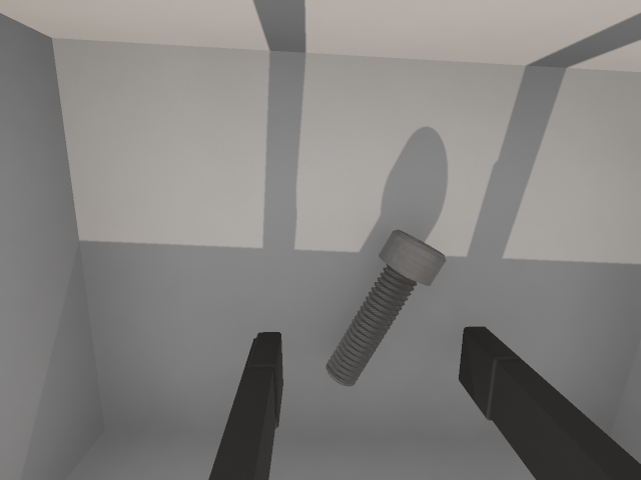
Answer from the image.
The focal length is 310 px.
What is the two-direction offset between the gripper axis and the spot at pixel (572, 192)? A rough figure will do. Don't use digits.

right seven centimetres, then up five centimetres

How far laterally do the gripper fingers have to travel to be aligned with the tray located at (285, 213)? A rough figure will do. Don't use digits.

left three centimetres

Please give the three-axis offset from the jaws to the bolt located at (384, 303). A rough figure will do. Don't use digits.

right zero centimetres, then up two centimetres, then back zero centimetres

Which direction and how far sideways to align the fingertips with the spot at pixel (220, 360)? A rough figure will do. Don't use digits.

left five centimetres

fingers to the spot at pixel (357, 142) how far
A rough figure will do. Don't use digits.

seven centimetres

